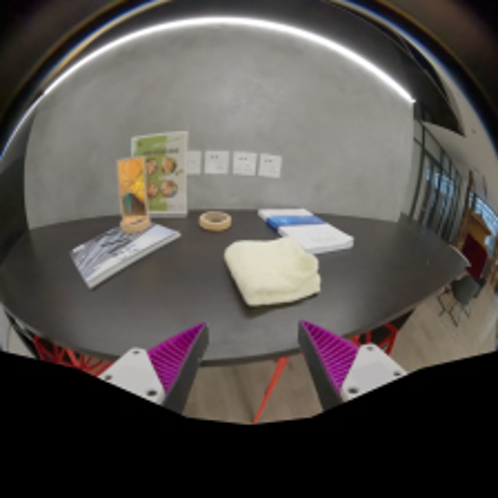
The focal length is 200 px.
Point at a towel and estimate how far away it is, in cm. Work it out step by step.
Position in the image: (274, 272)
Opposite edges: (231, 275), (317, 265)
Apparent span = sqrt((317 - 231)^2 + (275 - 265)^2) = 87 px
Real span ≈ 17.0 cm
Distance = focal length * real span / apparent span = 200 * 17.0 / 87 = 39.1 cm
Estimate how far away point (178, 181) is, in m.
0.625
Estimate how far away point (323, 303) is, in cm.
35.7
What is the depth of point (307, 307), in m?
0.345
